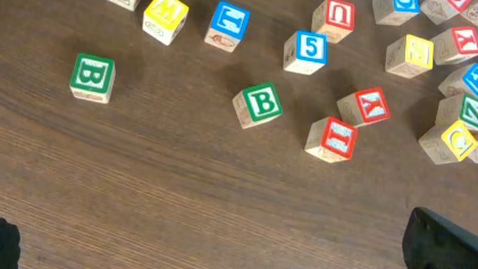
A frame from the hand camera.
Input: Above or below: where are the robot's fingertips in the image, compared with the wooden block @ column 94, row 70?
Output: Below.
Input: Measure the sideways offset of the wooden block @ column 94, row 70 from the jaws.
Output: Left by 0.086 m.
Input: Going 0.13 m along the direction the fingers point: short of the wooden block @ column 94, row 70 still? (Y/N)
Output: Y.
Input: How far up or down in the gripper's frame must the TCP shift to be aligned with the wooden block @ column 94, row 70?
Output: Down by 0.033 m.
